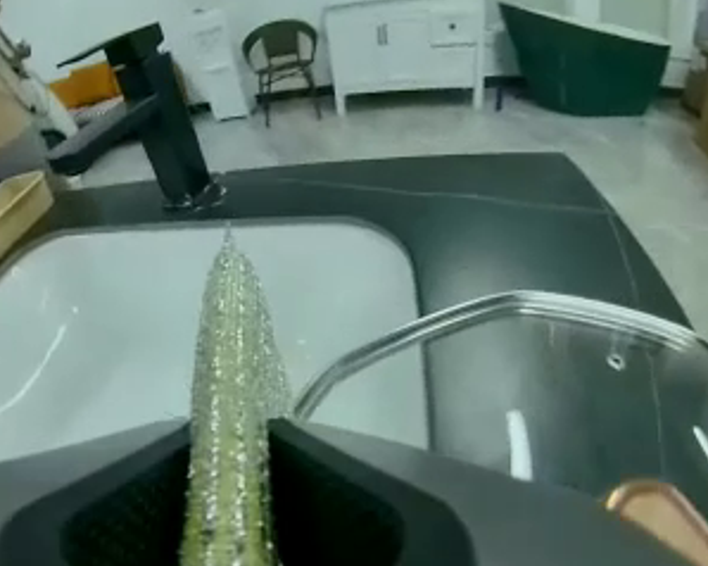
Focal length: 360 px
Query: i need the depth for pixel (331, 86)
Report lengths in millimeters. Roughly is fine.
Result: 2721 millimetres
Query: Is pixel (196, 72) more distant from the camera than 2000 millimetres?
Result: yes
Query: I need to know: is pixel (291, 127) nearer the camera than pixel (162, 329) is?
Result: no
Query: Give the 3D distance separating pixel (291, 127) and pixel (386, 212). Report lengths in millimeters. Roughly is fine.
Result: 2365 millimetres
